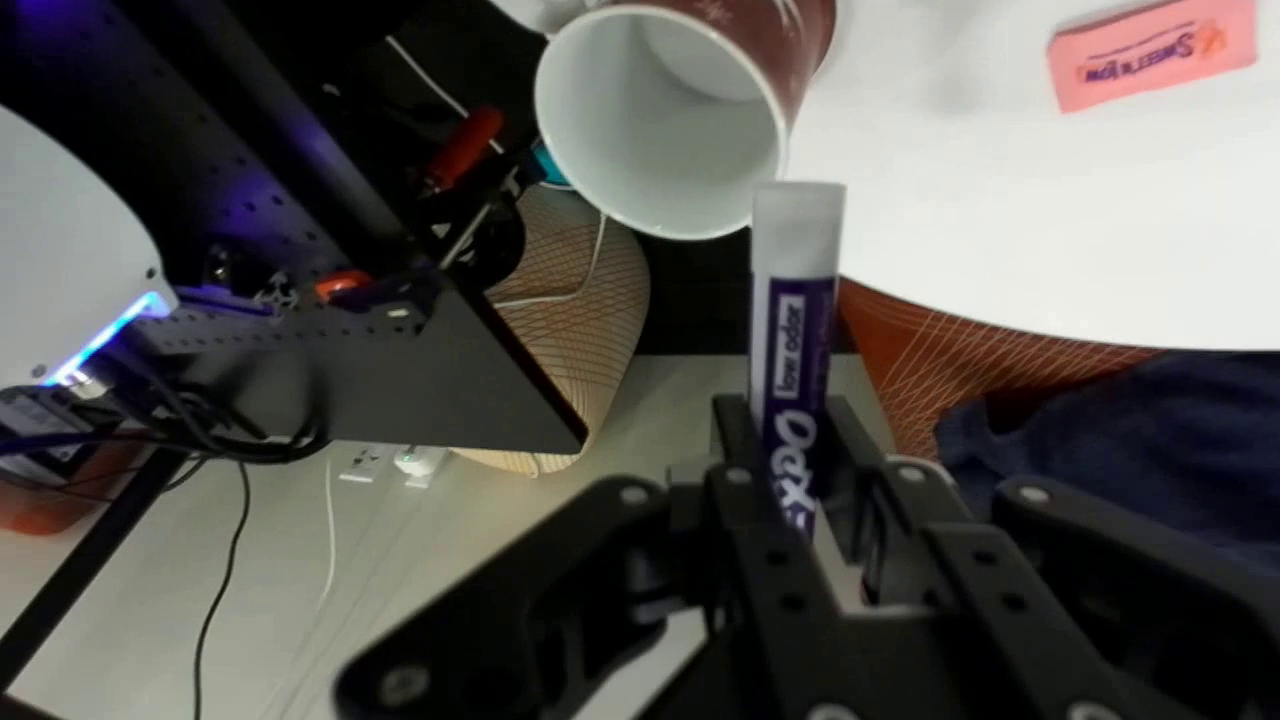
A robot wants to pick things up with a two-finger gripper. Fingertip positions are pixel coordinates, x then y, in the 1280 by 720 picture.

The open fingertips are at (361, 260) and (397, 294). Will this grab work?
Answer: Yes

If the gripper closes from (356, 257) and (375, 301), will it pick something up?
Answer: Yes

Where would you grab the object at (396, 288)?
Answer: [[377, 250], [437, 304]]

